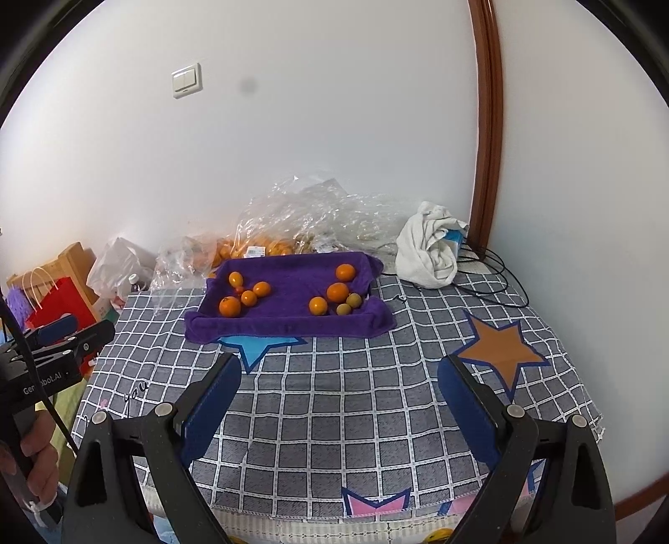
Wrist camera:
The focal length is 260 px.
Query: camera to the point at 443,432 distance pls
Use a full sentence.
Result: In this image, the depth of the point at 443,432 is roughly 26.7 cm.
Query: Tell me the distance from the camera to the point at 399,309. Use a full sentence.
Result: The point at 399,309 is at a depth of 46.2 cm.
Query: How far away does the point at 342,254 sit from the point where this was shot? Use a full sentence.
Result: The camera sees the point at 342,254 at a depth of 56.8 cm.
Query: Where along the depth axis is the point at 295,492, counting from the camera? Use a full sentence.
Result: In this image, the depth of the point at 295,492 is roughly 22.4 cm.
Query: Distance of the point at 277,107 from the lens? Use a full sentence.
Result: The range from the camera to the point at 277,107 is 51.2 cm.
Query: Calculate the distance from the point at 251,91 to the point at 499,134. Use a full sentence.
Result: The real-world distance between the point at 251,91 and the point at 499,134 is approximately 64.7 cm.
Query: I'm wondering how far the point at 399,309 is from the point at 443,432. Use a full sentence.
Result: A string stretched from the point at 443,432 to the point at 399,309 would measure 24.2 cm.
